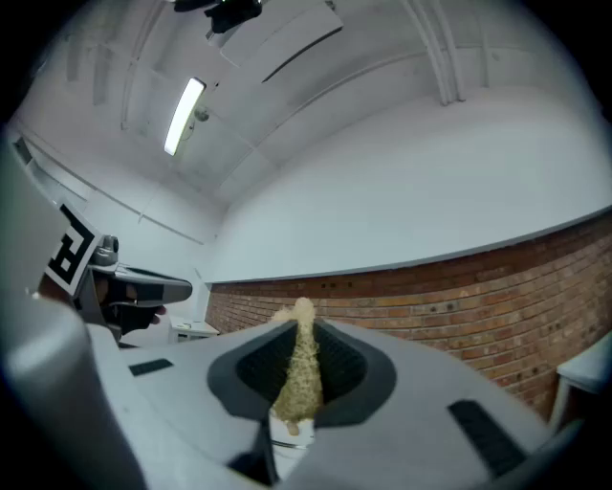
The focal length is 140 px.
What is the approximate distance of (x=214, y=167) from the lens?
2.006 meters

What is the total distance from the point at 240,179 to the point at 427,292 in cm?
275.1

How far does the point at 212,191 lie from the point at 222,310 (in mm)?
2227

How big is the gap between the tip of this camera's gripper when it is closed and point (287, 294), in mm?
1088

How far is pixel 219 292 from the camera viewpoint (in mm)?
1936

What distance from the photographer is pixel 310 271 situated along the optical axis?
906mm

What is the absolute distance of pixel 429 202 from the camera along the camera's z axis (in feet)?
1.962

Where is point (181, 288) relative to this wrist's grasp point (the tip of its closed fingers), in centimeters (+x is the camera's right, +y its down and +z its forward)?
(-15.5, 0.0, 4.2)

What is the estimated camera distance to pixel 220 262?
1936 mm

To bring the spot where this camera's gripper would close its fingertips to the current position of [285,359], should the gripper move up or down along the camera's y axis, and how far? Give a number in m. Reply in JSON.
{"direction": "down", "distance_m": 0.029}

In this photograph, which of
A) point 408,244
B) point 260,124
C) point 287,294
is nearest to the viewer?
point 408,244

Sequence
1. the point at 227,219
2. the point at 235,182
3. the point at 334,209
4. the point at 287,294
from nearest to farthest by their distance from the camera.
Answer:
1. the point at 334,209
2. the point at 287,294
3. the point at 235,182
4. the point at 227,219

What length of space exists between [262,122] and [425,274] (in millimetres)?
2151

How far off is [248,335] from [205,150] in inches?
106.71

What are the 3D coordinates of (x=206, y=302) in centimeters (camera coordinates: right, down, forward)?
(-173.2, 95.3, 209.7)

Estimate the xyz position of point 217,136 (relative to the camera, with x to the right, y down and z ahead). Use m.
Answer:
(-1.245, -1.540, 1.528)

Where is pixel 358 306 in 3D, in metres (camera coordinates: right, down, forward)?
(0.292, 0.342, 0.774)

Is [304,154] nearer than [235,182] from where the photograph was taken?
Yes

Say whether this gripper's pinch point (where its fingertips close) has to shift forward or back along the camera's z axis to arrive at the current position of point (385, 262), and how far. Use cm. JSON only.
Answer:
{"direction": "forward", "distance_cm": 54.0}

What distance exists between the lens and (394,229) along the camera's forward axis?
2.223 feet

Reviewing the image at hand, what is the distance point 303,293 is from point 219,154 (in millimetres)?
2320

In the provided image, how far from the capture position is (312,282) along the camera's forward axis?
1.032 m

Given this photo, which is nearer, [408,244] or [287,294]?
[408,244]

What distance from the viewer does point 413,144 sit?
30.07 inches

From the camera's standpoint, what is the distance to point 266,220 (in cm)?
152.0

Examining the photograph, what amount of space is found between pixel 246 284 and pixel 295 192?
1.140m

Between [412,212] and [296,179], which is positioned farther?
[296,179]
